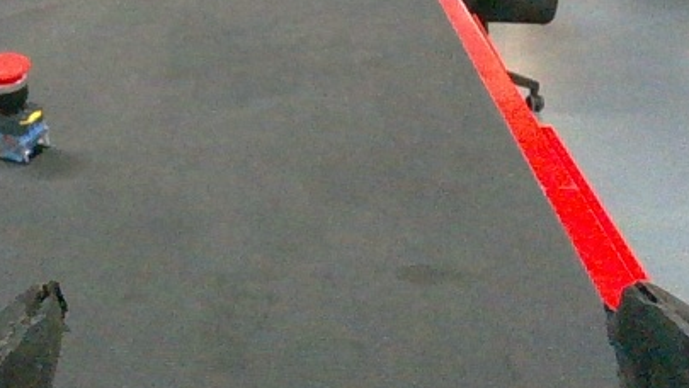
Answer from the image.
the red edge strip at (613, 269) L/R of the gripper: right
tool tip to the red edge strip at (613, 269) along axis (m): 0.27
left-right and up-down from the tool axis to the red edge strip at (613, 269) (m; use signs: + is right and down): (0.20, 0.22)
